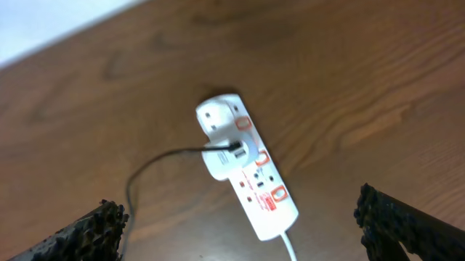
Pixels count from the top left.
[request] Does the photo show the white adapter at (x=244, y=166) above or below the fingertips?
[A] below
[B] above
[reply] [B]
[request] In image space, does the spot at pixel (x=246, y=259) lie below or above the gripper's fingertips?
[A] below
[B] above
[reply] [A]
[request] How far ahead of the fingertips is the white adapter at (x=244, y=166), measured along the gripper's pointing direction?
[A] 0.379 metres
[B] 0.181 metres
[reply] [B]
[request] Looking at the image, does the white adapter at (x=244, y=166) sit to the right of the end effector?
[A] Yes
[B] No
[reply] [A]
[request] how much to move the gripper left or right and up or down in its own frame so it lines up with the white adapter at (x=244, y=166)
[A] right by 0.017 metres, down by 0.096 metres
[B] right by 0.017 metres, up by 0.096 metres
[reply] [A]
